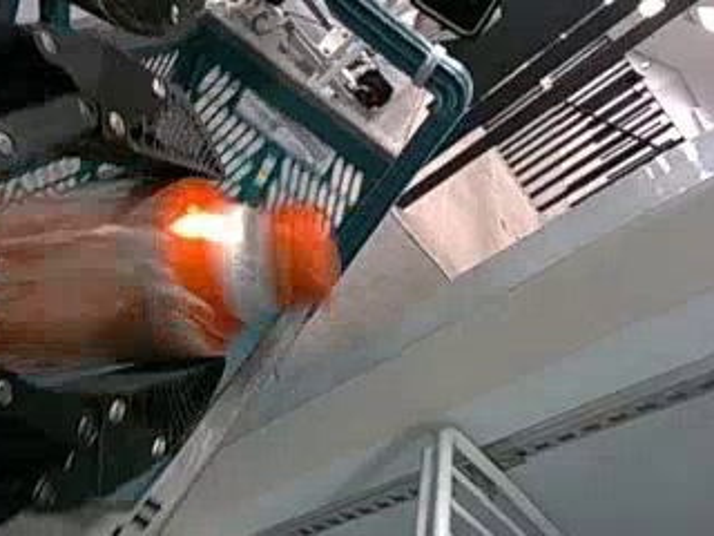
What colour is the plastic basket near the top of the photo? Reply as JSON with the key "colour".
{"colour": "teal"}
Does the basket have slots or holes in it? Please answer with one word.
Yes
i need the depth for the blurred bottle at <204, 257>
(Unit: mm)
About 174mm.
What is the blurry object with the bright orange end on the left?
A bottle
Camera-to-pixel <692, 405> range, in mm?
Its depth is about 224mm.
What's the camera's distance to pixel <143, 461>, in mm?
Around 148mm.
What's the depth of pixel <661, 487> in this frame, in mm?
257mm from the camera.
